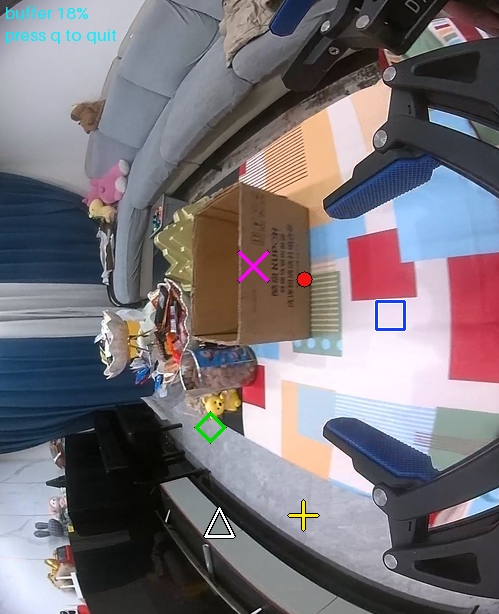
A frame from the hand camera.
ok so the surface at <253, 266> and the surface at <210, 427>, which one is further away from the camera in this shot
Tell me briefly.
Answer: Probably the surface at <210, 427>.
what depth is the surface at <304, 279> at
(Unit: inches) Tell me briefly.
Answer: Maybe 16.6 inches.
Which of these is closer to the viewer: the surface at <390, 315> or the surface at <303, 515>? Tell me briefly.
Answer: The surface at <390, 315>.
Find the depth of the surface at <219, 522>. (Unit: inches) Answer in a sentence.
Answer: The camera is 41.6 inches from the surface at <219, 522>.
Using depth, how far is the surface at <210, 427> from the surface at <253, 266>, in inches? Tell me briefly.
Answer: About 59.7 inches.
